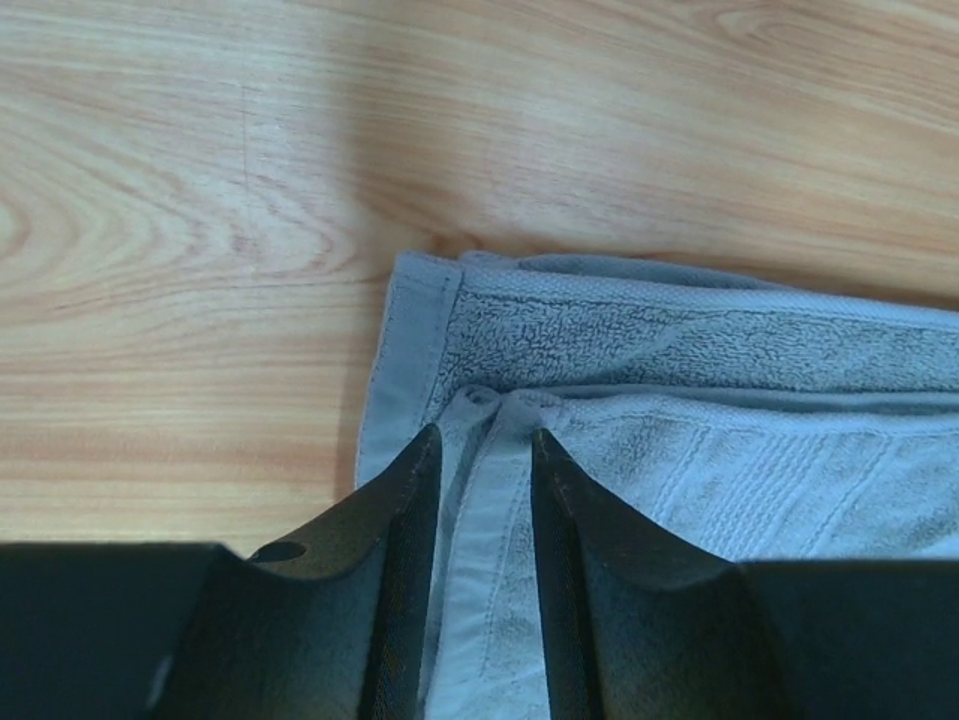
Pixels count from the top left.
fingertips → the grey terry-cloth towel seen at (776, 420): 87 millimeters
